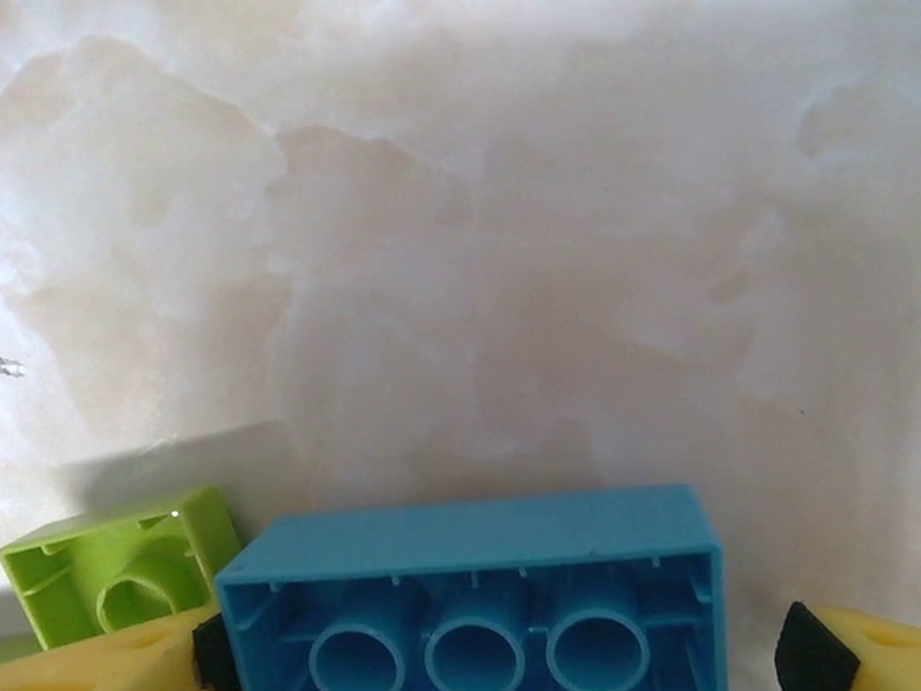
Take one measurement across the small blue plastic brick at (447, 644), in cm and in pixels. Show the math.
Real size ≈ 6.2 cm
Endpoints: (236, 655), (724, 630)
Size in the image = √((724 - 236)² + (655 - 630)²) = 489 px
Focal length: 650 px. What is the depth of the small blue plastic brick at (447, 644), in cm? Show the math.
Distance = focal length · real size / size in the image = 650 · 6.2 / 489 = 8.2 cm
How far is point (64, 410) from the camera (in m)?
0.105
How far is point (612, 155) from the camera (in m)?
0.089
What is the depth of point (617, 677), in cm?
7.9
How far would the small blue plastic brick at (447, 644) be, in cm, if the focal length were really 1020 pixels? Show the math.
Distance = focal length · real size / size in the image = 1020 · 6.2 / 489 = 12.9 cm
